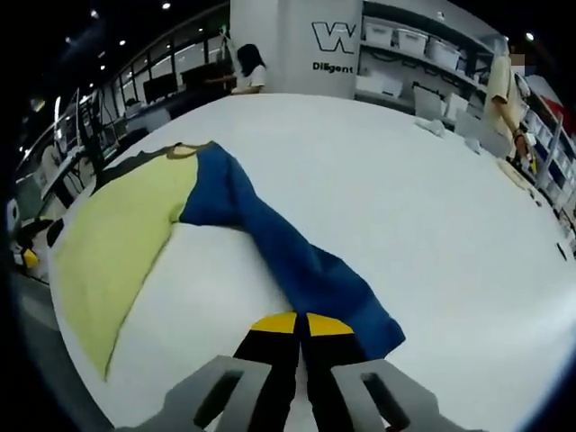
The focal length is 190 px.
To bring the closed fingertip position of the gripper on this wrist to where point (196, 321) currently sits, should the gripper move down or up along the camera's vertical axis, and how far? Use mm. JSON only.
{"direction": "down", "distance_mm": 29}

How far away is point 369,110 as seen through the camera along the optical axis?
2.048 ft

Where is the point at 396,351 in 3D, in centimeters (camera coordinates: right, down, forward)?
(8.1, 10.5, 11.6)

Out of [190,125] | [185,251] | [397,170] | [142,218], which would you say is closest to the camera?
[185,251]

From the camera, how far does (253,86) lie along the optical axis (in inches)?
57.33

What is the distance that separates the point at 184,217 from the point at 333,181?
21.0 cm

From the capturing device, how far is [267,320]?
0.294ft

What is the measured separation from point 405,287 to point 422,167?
28.4 cm

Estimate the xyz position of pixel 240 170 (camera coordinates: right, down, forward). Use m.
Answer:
(-0.083, -0.079, 0.257)

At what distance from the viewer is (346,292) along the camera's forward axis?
0.138 meters

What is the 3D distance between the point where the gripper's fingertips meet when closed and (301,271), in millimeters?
32

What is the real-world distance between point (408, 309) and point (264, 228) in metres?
0.158

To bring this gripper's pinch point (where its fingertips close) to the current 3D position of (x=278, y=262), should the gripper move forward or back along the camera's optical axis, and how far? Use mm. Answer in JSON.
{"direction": "forward", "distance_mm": 34}

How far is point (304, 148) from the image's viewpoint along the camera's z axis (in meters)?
0.335

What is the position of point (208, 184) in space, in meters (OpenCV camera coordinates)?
(-0.133, -0.061, 0.254)

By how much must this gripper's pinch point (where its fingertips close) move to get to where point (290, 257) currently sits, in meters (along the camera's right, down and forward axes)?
(-0.018, -0.028, 0.033)

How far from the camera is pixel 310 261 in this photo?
15.5 cm

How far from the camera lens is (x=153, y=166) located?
12.29 inches

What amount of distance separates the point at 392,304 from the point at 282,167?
0.796 feet

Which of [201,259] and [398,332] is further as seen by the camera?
[201,259]

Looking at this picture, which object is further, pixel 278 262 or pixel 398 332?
pixel 278 262

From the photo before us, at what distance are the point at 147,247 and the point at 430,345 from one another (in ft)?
1.052

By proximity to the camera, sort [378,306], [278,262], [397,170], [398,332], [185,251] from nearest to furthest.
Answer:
[398,332] < [378,306] < [278,262] < [185,251] < [397,170]

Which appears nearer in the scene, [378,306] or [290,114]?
[378,306]

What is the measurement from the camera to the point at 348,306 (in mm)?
135

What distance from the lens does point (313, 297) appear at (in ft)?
0.466

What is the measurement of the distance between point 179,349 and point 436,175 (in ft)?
1.563
